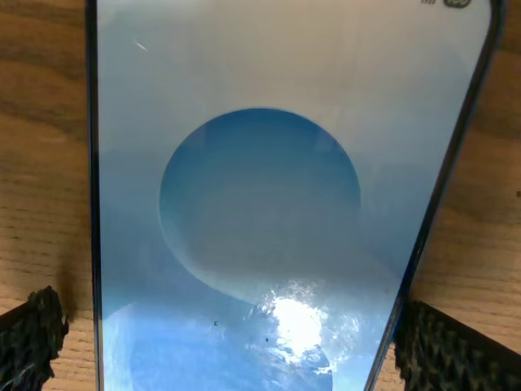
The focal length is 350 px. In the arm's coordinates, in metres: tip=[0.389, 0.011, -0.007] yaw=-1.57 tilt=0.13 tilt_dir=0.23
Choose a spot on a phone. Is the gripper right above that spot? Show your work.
Phone: pixel (282, 106)
Going straight down, the gripper lands at: (225, 320)
Gap right in the picture ≈ 0.011 m
Gap up in the picture ≈ 0.056 m
Picture right, in the arm's axes = (cos(yaw), sin(yaw)) = (cos(-1.57), sin(-1.57)) = (0.001, -1.000)
Picture up, in the arm's axes = (-sin(yaw), cos(yaw)) = (1.000, 0.001)
Move = gap right · picture right + gap up · picture up = 0.011 · (0.001, -1.000) + 0.056 · (1.000, 0.001) = (0.056, -0.011) m
Target = tip + move = (0.389, 0.011) + (0.056, -0.011) = (0.445, 0.000) m
Length of the move = √(0.056² + (-0.011)²) = 0.057 m
Lined up (within 0.02 m)? 0.057 ≥ 0.02, so no
